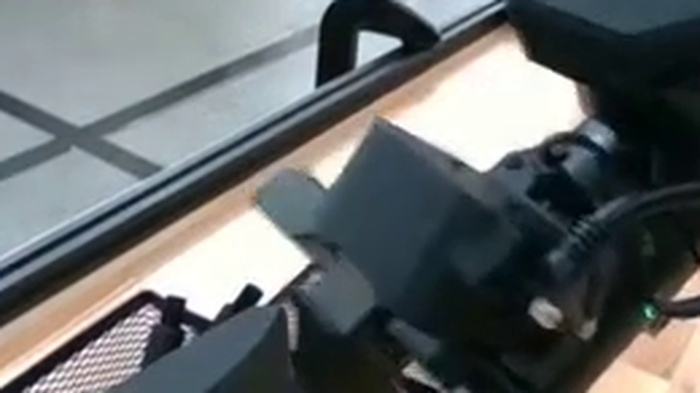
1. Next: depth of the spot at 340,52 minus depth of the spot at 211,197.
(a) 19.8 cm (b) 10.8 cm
a
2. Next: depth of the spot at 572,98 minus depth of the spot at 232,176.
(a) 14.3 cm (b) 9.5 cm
a
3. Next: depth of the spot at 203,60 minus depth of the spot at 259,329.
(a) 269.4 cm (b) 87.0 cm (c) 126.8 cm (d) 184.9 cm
a
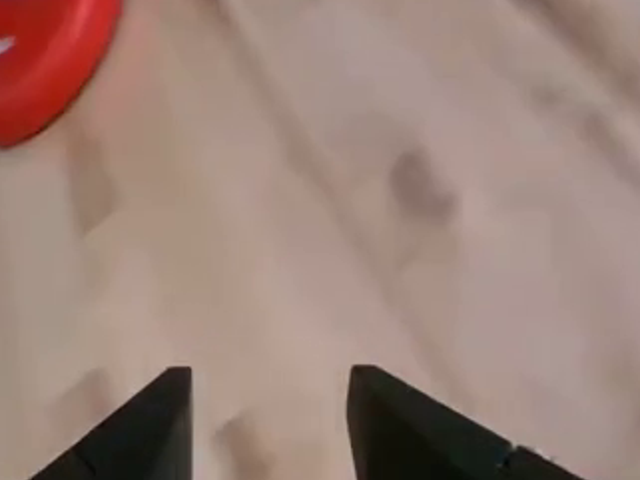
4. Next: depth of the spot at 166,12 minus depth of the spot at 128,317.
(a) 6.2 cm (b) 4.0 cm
a
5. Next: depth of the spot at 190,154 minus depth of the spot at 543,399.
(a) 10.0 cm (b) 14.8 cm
a
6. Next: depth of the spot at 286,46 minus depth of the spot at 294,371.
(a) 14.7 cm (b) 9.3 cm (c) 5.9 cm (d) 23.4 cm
c
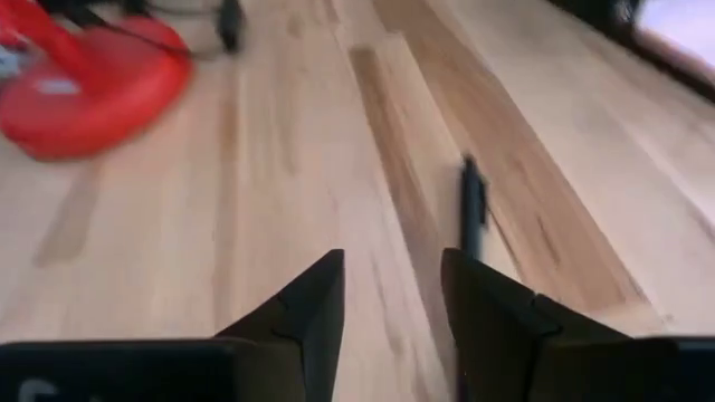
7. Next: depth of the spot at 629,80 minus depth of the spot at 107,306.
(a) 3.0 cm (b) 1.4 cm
a
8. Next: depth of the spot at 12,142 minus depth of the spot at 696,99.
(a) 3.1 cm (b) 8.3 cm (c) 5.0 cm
b
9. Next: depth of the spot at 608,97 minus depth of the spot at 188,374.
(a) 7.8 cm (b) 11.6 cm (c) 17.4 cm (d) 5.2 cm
c
